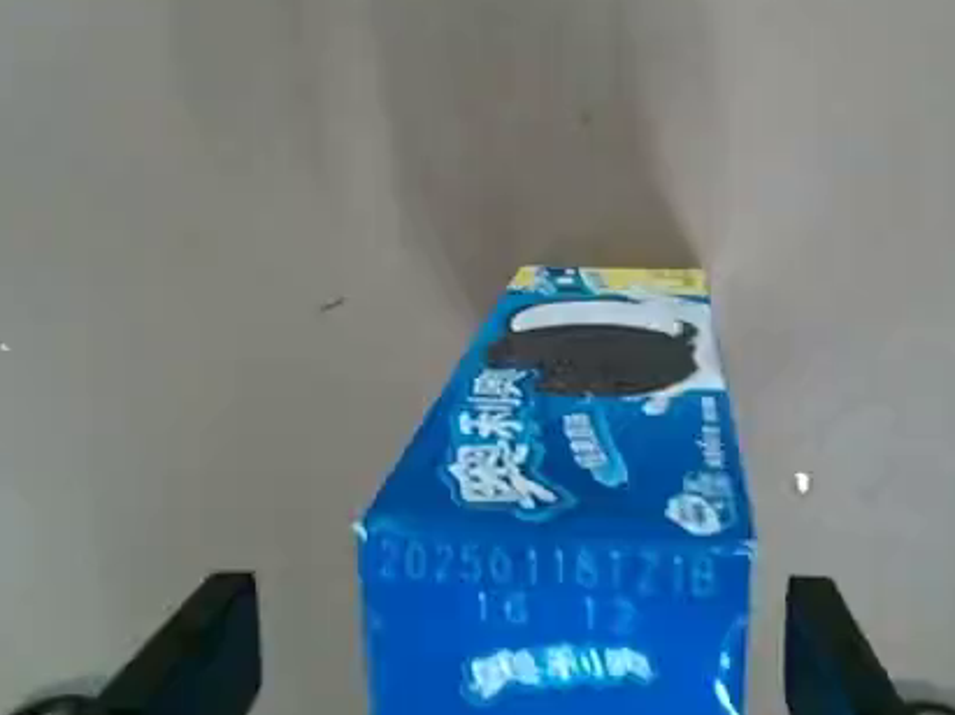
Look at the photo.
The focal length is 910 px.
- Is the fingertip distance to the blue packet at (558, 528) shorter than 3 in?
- yep
